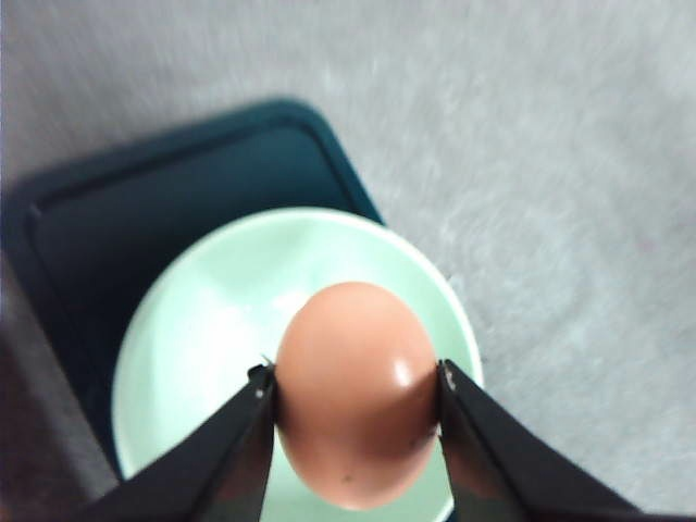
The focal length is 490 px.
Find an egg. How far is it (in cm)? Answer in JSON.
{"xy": [356, 367], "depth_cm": 11.0}
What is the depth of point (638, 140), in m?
0.363
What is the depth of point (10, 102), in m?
0.227
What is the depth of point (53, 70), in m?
0.238
